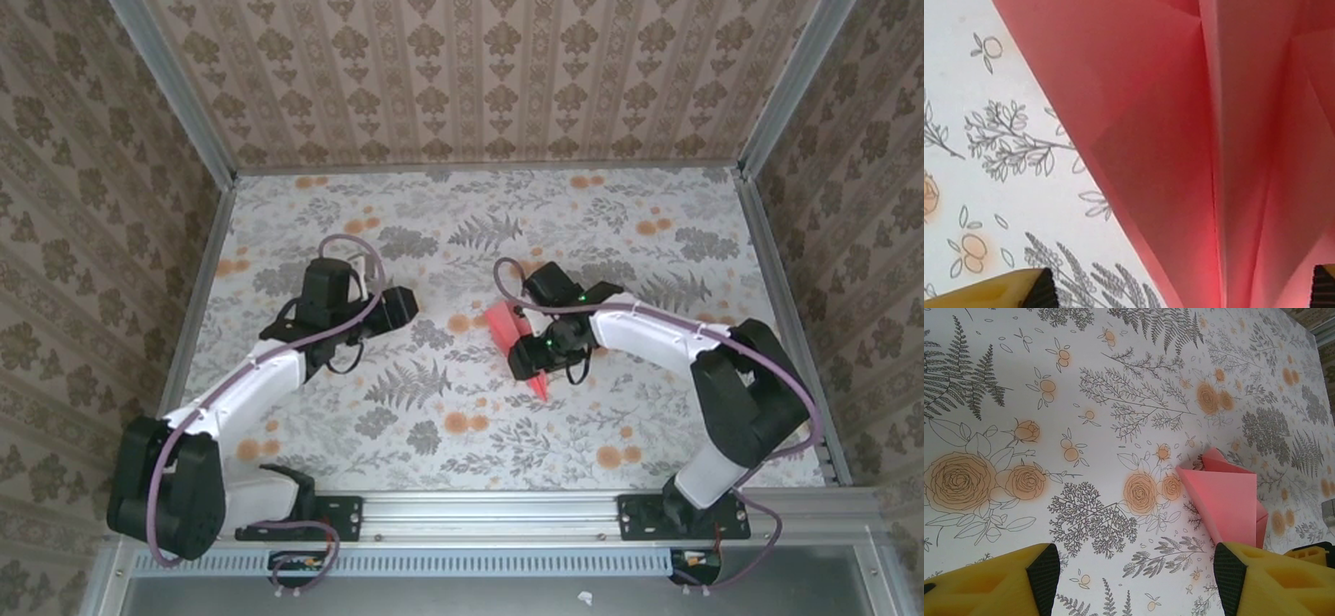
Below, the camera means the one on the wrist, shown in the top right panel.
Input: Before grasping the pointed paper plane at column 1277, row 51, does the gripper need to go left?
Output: no
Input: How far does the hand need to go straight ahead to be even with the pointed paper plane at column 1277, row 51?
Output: 0.017 m ahead.
